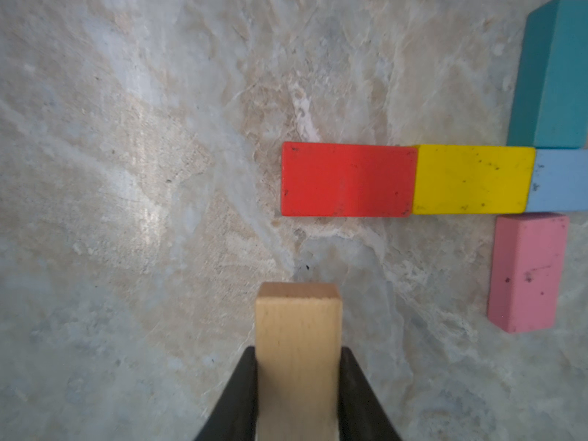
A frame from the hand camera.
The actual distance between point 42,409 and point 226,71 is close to 18.0 centimeters.
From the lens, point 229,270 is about 12.5 centimeters away.
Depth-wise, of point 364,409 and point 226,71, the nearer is point 364,409.
